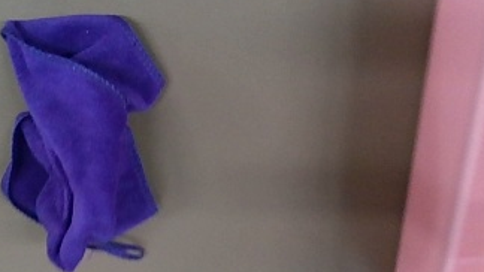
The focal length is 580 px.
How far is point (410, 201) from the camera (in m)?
0.42
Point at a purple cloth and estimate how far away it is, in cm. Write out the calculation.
Pixel: (81, 157)
Edges: (83, 15), (83, 254)
Apparent size = 254 − 15 = 239 px
Physical size ≈ 15.6 cm
Depth = focal length × physical size ÷ apparent size = 580 × 15.6 ÷ 239 = 37.9 cm
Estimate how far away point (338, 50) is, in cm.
38.5
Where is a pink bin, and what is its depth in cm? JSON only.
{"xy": [438, 233], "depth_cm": 36.5}
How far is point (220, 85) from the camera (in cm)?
39.9
